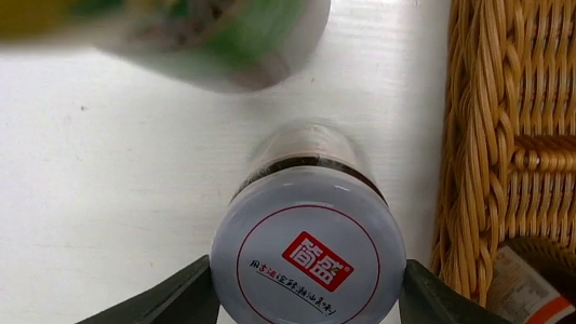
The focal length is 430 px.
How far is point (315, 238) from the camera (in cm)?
12.7
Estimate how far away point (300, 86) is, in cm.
20.2
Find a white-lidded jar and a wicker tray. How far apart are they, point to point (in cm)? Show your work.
White-lidded jar: pixel (309, 259), depth ≈ 12.9 cm
Wicker tray: pixel (545, 126), depth ≈ 20.9 cm
Difference across the image ≈ 12.8 cm
Depth difference = 20.9 − 12.9 = 8.0 cm
Straight-line distance = √(difference across the image² + depth difference²) = √(12.8² + 8.0²) = 15.1 cm
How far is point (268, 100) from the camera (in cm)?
20.4
